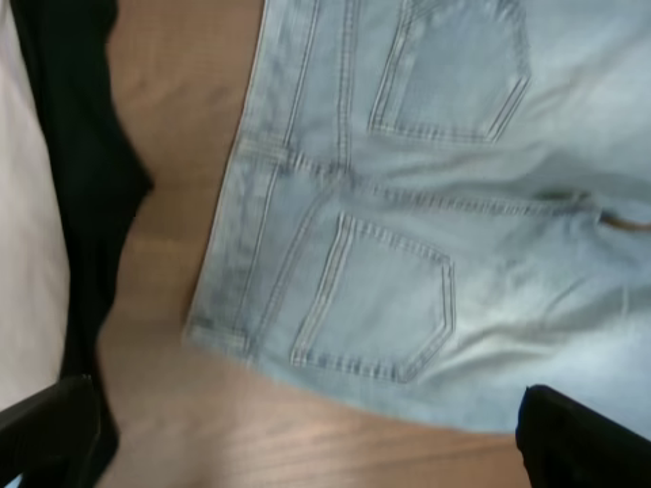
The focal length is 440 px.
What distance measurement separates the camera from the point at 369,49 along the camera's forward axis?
0.36m

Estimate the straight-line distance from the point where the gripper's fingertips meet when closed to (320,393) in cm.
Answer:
31.3

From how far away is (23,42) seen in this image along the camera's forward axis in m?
0.29

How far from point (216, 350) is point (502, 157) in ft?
0.98

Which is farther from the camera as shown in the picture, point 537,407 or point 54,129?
point 54,129

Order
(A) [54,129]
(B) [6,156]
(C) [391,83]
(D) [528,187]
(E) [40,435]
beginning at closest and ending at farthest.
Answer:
1. (E) [40,435]
2. (B) [6,156]
3. (A) [54,129]
4. (C) [391,83]
5. (D) [528,187]

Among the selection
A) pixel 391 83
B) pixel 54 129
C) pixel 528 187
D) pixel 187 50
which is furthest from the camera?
pixel 528 187

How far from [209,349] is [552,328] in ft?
1.04

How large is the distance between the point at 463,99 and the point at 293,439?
1.093 feet

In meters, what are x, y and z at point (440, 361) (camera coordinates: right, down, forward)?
(0.105, 0.108, 0.407)

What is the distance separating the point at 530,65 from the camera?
1.246 ft

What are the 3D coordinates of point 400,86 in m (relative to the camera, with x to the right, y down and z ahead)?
(0.062, -0.130, 0.365)

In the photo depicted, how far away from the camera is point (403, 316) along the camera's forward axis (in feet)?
1.30

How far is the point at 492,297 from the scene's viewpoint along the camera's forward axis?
0.41 metres

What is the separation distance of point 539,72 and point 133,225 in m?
0.36

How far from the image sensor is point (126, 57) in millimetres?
328

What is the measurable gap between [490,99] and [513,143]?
4.3cm

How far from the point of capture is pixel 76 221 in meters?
0.32

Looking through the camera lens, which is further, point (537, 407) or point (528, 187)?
point (528, 187)

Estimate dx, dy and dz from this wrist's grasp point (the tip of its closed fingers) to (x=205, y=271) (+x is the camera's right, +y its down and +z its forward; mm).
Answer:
(-95, -11, 266)

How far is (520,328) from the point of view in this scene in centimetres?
41.6

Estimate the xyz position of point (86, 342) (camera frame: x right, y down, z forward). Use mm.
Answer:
(-189, 78, 339)

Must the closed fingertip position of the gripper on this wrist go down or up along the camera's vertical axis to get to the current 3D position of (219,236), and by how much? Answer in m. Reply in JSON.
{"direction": "up", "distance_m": 0.040}

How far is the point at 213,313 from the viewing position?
368 millimetres

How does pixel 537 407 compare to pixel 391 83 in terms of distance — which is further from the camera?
pixel 391 83

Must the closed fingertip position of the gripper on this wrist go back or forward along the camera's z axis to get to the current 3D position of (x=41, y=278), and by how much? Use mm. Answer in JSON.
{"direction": "forward", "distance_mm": 209}

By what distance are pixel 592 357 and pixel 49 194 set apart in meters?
0.49
